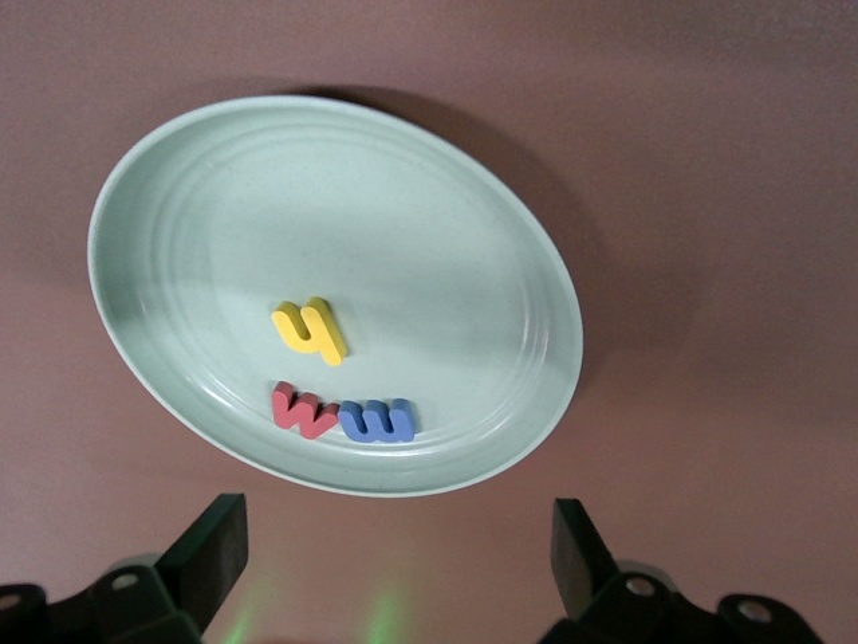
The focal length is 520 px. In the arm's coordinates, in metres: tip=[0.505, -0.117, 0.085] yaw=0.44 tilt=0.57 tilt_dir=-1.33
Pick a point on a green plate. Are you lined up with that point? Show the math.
Green plate: at (173, 213)
Going straight down, the gripper lands at: (433, 350)
Error right in the image ≈ -0.103 m
Error up in the image ≈ 0.064 m
Image right, in the arm's axes = (cos(yaw), sin(yaw)) = (cos(0.44), sin(0.44)) = (0.905, 0.426)
Image up, in the arm's axes = (-sin(yaw), cos(yaw)) = (-0.426, 0.905)
Move = error right × image right + error up × image up = -0.103 × (0.905, 0.426) + 0.064 × (-0.426, 0.905) = (-0.120, 0.014) m
Target = tip + move = (0.505, -0.117) + (-0.120, 0.014) = (0.385, -0.103) m
Distance to move = √((-0.120)² + 0.014²) = 0.121 m
Lined up (within 0.02 m)? 0.121 ≥ 0.02, so no
